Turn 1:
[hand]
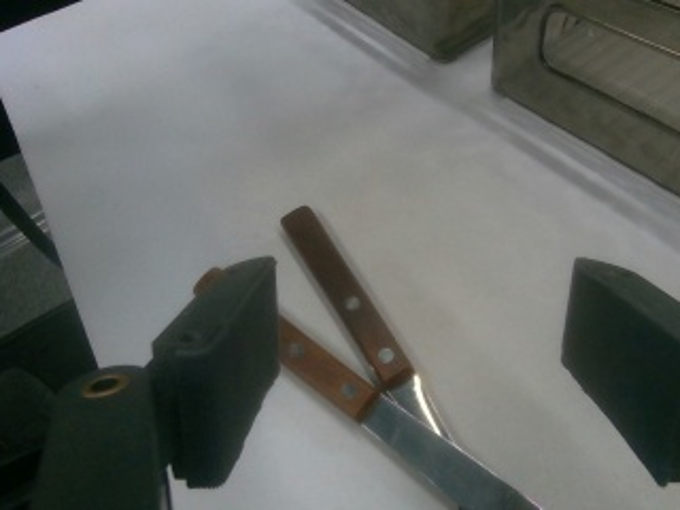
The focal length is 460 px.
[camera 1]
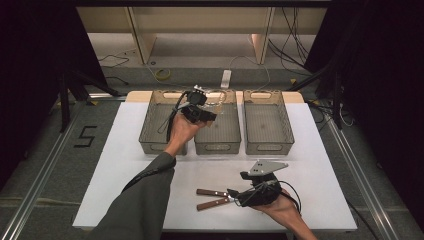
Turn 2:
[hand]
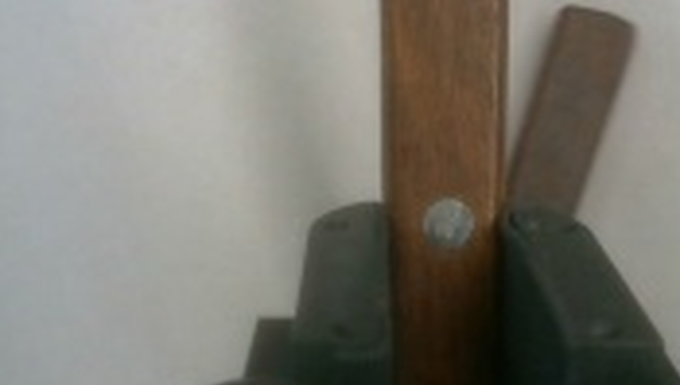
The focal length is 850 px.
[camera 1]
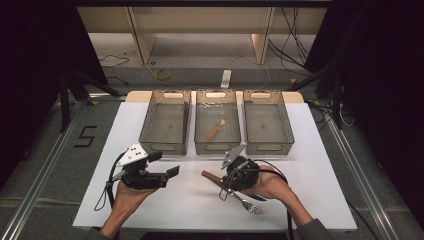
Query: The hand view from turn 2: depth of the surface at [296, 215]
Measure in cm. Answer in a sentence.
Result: The camera is separated from the surface at [296, 215] by 17.2 cm.
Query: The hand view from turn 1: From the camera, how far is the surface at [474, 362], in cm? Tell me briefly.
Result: The camera depth at the surface at [474, 362] is 17.5 cm.
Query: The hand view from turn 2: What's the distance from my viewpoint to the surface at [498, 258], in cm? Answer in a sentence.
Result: The surface at [498, 258] has a depth from the camera of 8.8 cm.
